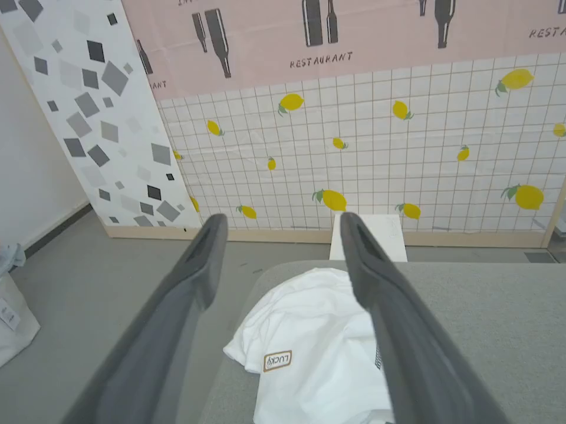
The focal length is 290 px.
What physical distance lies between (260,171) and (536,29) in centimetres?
81.9

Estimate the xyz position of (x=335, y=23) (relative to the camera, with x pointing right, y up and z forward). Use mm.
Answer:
(135, 486, 719)

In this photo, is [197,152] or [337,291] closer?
[337,291]

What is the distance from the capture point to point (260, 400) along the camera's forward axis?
0.334 metres

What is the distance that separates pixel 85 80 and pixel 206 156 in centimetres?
48.9

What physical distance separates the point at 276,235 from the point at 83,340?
2.488 ft

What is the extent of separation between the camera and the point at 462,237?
3.255ft

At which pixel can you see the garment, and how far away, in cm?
(309, 347), 34.5 cm

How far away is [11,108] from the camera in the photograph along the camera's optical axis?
3.998 ft

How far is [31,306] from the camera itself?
107.9 centimetres

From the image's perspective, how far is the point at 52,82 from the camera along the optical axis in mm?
963

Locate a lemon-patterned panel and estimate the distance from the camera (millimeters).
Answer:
(368,146), 884 millimeters

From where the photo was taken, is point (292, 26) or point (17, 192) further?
point (17, 192)

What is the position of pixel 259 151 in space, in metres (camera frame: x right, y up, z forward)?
(-0.082, 0.209, 0.967)

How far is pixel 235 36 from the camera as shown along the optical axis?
2.545ft

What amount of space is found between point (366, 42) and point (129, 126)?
83.3 centimetres

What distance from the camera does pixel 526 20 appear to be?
0.640m

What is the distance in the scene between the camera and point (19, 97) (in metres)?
1.246
